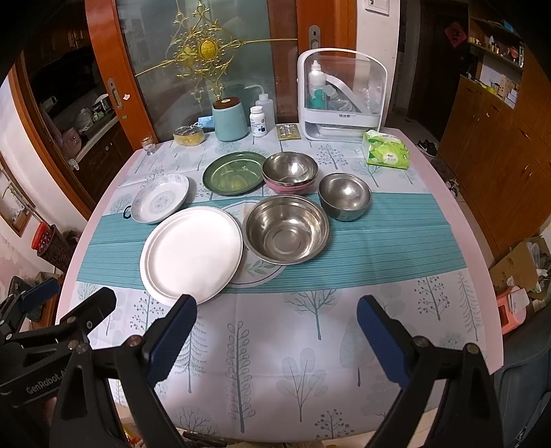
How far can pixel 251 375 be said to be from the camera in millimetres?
267

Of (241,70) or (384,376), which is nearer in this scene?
(384,376)

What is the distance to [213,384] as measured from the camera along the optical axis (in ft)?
0.846

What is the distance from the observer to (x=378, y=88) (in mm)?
458

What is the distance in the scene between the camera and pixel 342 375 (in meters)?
0.256

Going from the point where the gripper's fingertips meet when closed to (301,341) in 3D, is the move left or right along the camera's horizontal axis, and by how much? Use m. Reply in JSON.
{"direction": "right", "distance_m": 0.038}

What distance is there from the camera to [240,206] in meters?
0.460

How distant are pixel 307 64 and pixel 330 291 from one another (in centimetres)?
55.3

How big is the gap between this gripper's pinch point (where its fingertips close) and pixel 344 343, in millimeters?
228

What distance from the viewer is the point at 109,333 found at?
0.979 ft

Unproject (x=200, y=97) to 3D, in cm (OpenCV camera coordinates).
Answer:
(-28.3, -52.3, 62.2)

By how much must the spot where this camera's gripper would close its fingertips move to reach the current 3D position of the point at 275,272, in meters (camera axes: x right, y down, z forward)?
(-0.003, 0.024, 0.236)

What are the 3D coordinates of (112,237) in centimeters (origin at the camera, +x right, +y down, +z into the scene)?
(-44.0, 0.1, 44.1)

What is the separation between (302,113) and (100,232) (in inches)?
26.99

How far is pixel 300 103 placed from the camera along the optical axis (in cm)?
52.2

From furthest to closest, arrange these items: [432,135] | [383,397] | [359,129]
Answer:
[432,135] > [359,129] > [383,397]

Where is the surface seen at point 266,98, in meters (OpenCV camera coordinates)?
(-0.032, -0.457, 0.587)

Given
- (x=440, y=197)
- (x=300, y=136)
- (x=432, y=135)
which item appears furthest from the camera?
(x=432, y=135)

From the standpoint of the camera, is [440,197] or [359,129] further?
[359,129]

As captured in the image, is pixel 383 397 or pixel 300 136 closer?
pixel 383 397

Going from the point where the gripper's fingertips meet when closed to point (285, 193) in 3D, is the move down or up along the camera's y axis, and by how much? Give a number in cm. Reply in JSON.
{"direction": "up", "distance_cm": 12.5}

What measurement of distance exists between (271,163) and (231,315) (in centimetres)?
32.5

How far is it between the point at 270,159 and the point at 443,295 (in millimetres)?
467

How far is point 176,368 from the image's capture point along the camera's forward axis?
0.889 ft

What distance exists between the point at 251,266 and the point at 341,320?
0.182m

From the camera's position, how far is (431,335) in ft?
0.871

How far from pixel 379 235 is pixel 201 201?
407mm
